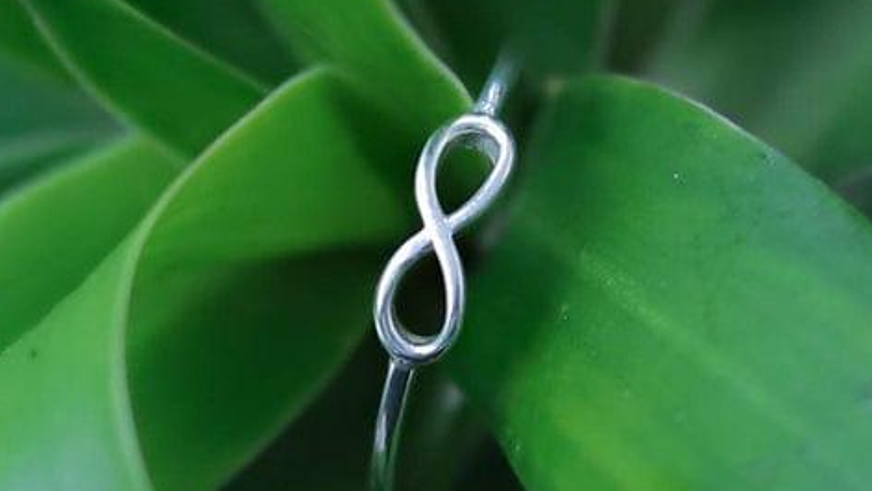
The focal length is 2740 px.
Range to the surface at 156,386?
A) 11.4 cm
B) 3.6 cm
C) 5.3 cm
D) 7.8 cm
A
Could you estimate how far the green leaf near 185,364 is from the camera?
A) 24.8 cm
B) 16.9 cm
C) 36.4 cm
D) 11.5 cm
D
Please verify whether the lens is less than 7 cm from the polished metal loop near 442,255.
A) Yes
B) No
B
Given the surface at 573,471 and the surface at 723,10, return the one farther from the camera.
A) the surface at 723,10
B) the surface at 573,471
A
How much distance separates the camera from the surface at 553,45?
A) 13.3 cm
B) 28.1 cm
A
